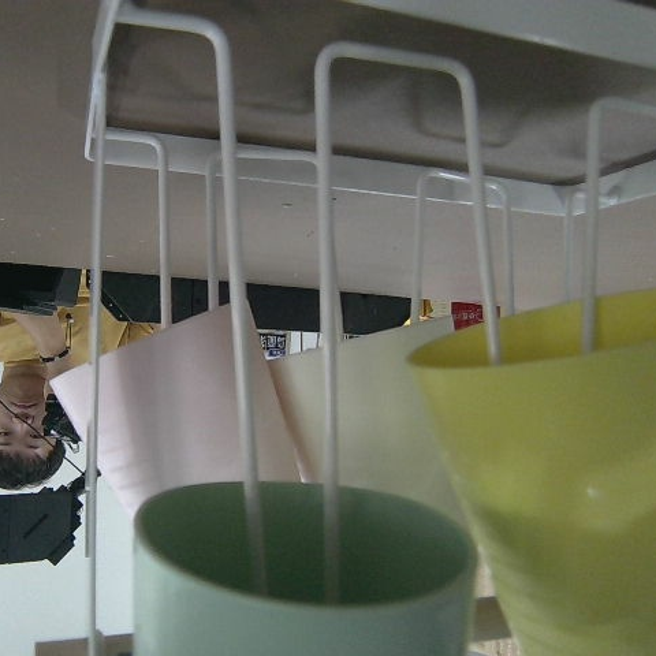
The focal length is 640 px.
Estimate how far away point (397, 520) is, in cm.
16.6
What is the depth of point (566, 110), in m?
0.214
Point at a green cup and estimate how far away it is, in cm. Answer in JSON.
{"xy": [406, 602], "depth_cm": 11.9}
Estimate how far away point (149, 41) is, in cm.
17.6
